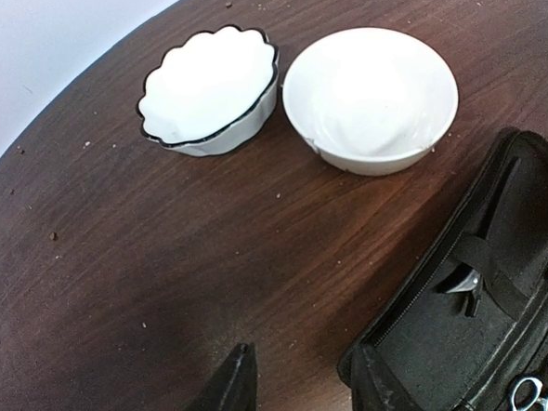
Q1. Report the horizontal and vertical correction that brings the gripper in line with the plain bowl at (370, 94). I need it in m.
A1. Right 0.055 meters, up 0.063 meters

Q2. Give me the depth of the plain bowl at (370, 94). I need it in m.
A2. 0.246 meters

